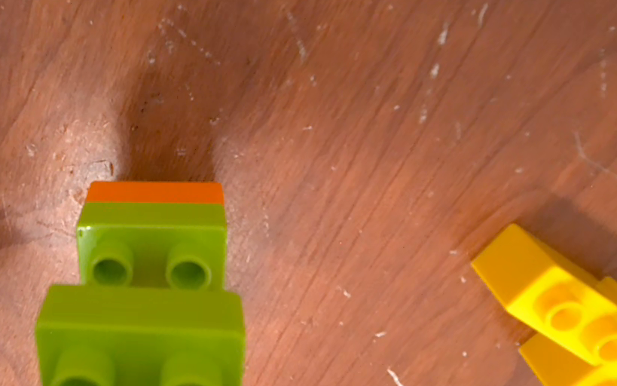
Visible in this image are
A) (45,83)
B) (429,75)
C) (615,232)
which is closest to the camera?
(45,83)

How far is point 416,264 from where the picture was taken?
0.164 m

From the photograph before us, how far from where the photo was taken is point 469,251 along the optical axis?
0.165 metres

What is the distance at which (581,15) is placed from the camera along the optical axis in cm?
14.1

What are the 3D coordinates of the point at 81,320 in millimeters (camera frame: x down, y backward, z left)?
(18, -70, 33)

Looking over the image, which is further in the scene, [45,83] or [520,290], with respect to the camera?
[520,290]

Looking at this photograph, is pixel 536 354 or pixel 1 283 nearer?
pixel 1 283

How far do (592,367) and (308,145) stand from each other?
0.309ft

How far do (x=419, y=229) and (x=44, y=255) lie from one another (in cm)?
10.9

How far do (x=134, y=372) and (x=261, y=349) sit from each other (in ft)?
0.322

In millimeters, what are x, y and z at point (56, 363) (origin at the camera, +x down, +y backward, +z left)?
(24, -70, 38)

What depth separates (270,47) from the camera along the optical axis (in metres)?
0.127

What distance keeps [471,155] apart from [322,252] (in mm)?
45

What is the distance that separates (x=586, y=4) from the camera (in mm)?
140

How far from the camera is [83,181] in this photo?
131 millimetres

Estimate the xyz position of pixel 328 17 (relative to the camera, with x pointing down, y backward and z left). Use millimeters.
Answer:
(-39, -127, -3)

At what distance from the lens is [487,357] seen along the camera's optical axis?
0.185m

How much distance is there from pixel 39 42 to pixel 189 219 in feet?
0.195

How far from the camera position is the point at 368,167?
147mm

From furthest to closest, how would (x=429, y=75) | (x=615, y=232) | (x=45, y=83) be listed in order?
(x=615, y=232), (x=429, y=75), (x=45, y=83)

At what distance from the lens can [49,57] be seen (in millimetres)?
115

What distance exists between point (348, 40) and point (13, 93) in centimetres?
8.6
